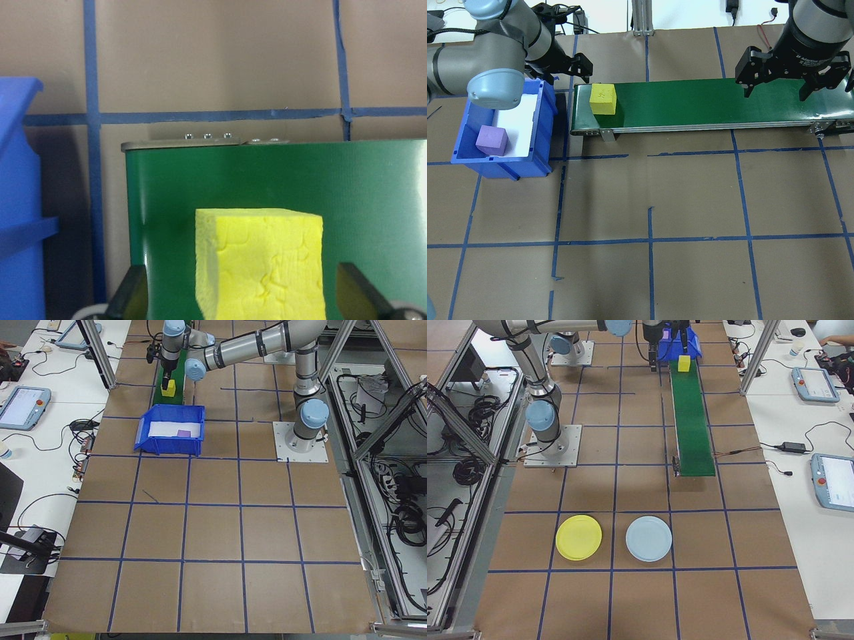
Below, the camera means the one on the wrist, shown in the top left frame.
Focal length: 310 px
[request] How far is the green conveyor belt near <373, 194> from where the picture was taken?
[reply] About 26.6 cm.
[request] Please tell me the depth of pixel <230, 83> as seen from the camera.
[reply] 33.2 cm, roughly.
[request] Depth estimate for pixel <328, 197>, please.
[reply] 26.0 cm or so.
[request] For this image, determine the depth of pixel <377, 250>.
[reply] Close to 26.1 cm.
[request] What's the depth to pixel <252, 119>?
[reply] Its depth is about 33.0 cm.
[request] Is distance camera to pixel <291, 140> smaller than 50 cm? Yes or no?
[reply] yes
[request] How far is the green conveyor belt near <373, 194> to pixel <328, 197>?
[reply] Looks like 4.2 cm.
